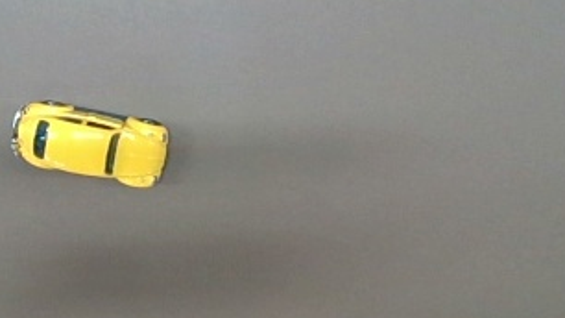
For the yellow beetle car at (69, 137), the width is 0.045 m.
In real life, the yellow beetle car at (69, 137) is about 0.108 m long.
